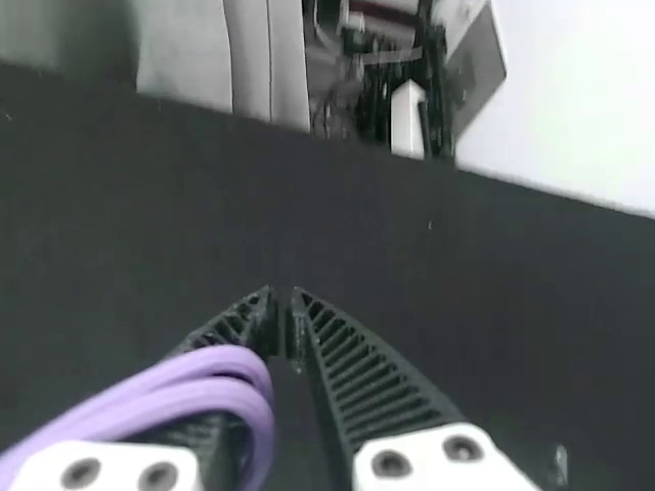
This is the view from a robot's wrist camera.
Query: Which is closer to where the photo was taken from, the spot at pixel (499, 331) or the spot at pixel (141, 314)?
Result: The spot at pixel (141, 314)
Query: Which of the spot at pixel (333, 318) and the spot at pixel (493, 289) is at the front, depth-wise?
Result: The spot at pixel (333, 318)
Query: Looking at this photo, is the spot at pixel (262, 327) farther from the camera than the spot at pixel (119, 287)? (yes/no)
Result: No
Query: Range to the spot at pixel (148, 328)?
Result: 22 cm
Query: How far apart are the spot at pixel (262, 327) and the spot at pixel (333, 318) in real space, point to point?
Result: 2 cm
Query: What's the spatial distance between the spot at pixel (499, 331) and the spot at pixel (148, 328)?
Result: 18 cm
